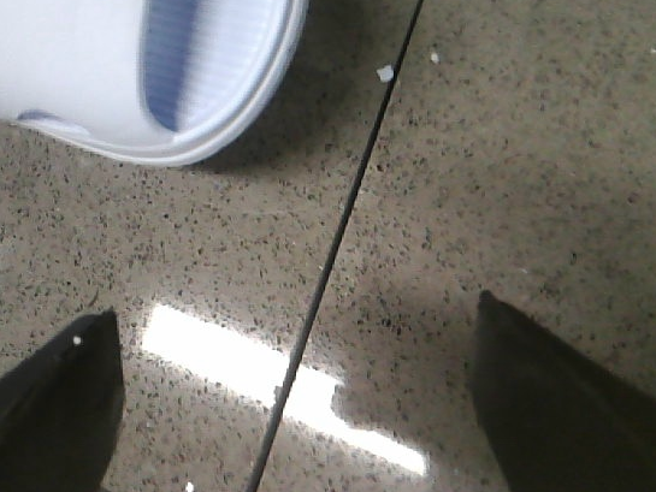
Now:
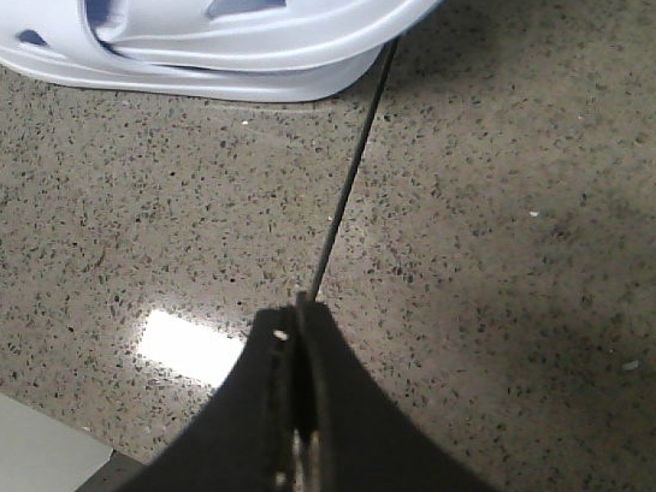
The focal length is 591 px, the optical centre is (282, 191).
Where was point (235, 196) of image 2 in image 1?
[227, 240]
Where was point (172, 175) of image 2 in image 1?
[166, 216]
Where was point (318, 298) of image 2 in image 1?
[307, 348]
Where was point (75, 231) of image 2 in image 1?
[69, 270]
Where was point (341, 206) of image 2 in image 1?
[331, 255]
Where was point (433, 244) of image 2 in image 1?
[422, 298]
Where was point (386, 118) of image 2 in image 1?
[378, 167]
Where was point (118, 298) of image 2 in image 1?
hidden
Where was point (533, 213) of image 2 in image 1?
[521, 270]
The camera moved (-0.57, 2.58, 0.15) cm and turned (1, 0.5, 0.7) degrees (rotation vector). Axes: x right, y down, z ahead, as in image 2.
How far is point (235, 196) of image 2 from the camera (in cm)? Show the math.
In image 1: (227, 240)
Lens distortion: small
Corrected for the turn = (227, 240) rotated by (-1, -0.5, -0.7) degrees = (222, 251)
Shift in y = 251 - 196 = 55 px
Pixels from centre = 251 - 191 = 60 px
Depth = (focal length · move down - pixels from centre · move ahead) / shift = (591 · 2.58 - 60 · 0.15) / 55 = (1524.78 - 9) / 55 = 1515.78 / 55 = 27.6 cm
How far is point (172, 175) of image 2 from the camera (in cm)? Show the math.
In image 1: (166, 216)
Lens distortion: small
Corrected for the turn = (166, 216) rotated by (-1, -0.5, -0.7) degrees = (161, 228)
Shift in y = 228 - 175 = 53 px
Pixels from centre = 228 - 191 = 37 px
Depth = (focal length · move down - pixels from centre · move ahead) / shift = (591 · 2.58 - 37 · 0.15) / 53 = (1524.78 - 5.55) / 53 = 1519.23 / 53 = 28.7 cm
